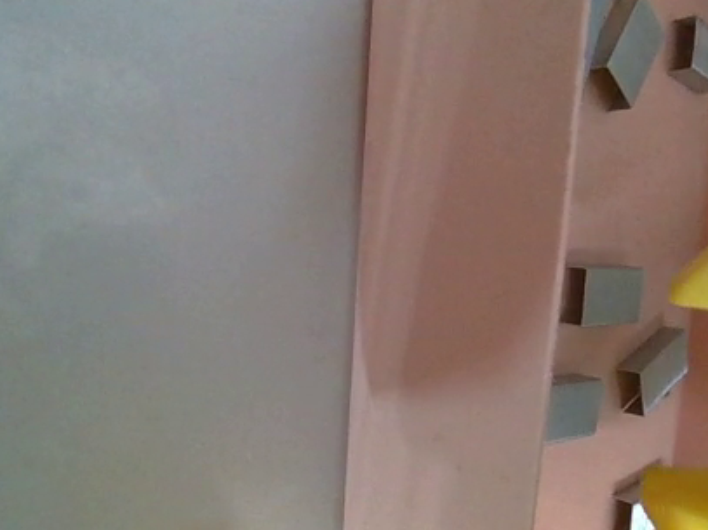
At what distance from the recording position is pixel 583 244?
14.7cm

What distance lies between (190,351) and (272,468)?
23mm

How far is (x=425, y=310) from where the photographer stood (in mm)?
88

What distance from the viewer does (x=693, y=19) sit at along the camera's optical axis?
15.7 cm

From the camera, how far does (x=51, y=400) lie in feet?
0.266

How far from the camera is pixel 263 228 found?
0.097 metres

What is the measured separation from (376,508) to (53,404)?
4.7cm

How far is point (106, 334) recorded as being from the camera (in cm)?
8.5

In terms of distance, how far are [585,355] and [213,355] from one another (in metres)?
0.092

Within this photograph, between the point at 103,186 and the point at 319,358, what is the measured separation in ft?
0.134

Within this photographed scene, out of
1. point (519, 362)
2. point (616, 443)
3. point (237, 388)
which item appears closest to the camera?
point (519, 362)

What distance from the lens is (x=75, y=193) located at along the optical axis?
8.1cm

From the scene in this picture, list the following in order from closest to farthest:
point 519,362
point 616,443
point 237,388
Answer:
point 519,362 → point 237,388 → point 616,443

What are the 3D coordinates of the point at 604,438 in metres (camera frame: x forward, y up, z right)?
(0.161, -0.042, 0.061)

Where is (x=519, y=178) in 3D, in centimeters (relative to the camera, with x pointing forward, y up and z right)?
(7.5, 0.9, 1.8)

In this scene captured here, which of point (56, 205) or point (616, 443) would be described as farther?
point (616, 443)

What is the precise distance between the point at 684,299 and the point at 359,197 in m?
0.058

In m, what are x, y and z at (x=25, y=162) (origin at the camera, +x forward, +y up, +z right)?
(0.078, 0.011, -0.036)

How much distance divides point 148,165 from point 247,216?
0.60 inches

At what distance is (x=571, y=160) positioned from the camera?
0.070m

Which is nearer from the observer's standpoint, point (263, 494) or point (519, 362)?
point (519, 362)

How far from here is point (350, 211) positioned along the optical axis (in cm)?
10.7

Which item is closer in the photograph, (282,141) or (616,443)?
(282,141)
